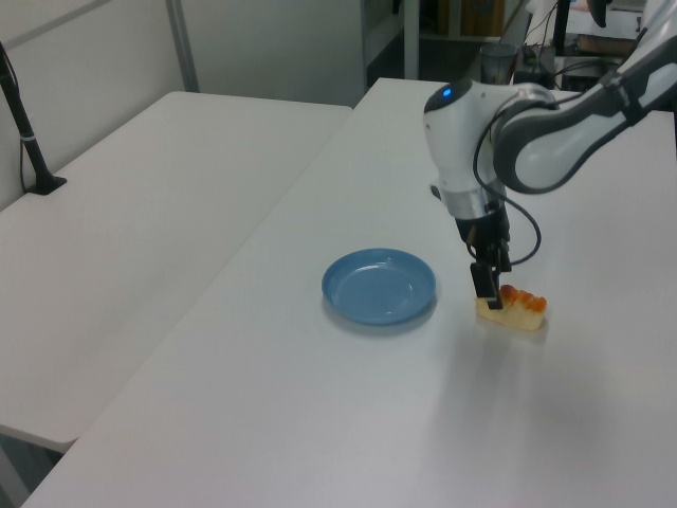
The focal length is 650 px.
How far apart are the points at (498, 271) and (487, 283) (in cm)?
3.6
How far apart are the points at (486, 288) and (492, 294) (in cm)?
2.2
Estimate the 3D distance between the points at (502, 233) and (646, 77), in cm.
29.3
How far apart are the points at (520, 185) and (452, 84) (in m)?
0.177
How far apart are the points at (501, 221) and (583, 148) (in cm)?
19.6
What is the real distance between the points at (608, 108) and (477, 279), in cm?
30.9
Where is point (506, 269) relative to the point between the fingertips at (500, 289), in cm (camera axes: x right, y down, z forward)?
1.5, -3.2, 2.7
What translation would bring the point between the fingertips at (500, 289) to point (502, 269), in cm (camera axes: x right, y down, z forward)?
1.1, -3.2, 2.9
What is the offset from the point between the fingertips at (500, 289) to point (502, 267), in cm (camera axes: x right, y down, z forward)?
1.0, -3.5, 2.6
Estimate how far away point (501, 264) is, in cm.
106.0
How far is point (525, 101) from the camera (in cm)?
82.2
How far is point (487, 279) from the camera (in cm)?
94.2
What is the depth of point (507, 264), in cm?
105.6
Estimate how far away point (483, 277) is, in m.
0.948
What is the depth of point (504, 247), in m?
1.009
